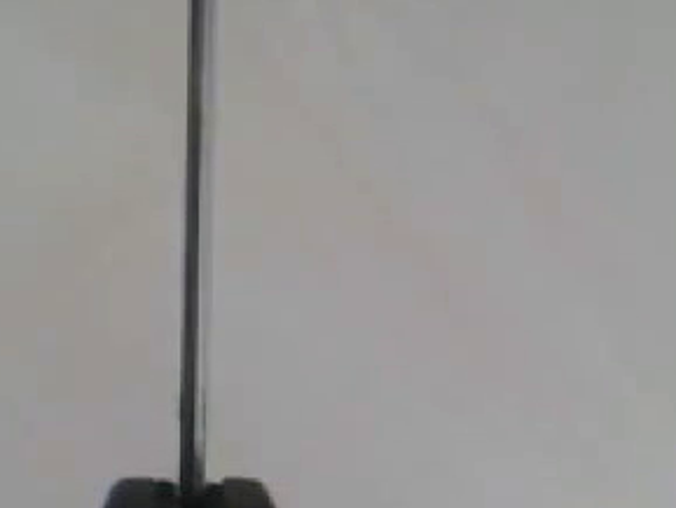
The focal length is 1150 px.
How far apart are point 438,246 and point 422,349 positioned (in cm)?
2.4

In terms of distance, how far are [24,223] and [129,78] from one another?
4.0 cm

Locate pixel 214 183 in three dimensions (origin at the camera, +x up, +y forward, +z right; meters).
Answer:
(0.016, 0.257, -0.028)

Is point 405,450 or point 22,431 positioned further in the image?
point 405,450

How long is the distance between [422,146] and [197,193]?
0.053 meters

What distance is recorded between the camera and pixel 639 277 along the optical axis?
0.930 ft

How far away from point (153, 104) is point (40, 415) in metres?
0.074

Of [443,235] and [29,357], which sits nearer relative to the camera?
[29,357]

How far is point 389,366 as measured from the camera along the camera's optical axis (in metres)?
0.271

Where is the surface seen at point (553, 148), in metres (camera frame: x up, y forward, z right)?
(0.024, 0.275, 0.049)

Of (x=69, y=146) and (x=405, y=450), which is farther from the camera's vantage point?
(x=405, y=450)

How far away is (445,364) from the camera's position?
274 millimetres

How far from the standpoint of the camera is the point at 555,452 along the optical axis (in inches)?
11.15

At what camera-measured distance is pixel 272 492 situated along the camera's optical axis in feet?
0.878

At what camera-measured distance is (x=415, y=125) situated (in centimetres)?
26.7

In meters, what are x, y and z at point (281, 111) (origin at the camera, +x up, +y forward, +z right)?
(0.032, 0.259, -0.013)

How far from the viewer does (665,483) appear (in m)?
0.291

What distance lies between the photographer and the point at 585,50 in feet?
0.901

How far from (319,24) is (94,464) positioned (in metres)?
0.111

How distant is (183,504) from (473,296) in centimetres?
17.2

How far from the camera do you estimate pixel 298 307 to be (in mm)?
265
